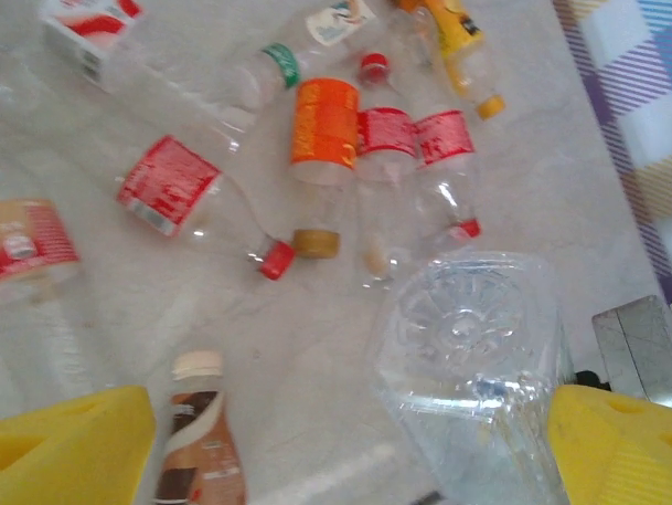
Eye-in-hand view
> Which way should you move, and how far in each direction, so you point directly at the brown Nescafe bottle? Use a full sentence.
The horizontal and vertical correction to target the brown Nescafe bottle is 0.090 m left and 0.173 m down.
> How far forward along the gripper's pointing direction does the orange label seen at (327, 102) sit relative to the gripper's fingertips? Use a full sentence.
Along the tool axis, the orange label seen at (327, 102) sits beyond the tool tip by 0.313 m.
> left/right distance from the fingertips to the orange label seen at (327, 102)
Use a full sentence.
Seen from the wrist camera, the orange label seen at (327, 102) is offset from the fingertips by 0.017 m left.
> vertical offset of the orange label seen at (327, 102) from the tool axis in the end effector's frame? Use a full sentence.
The TCP, moving up or down in the tool frame to center on the orange label seen at (327, 102), needs to go 0.020 m up.
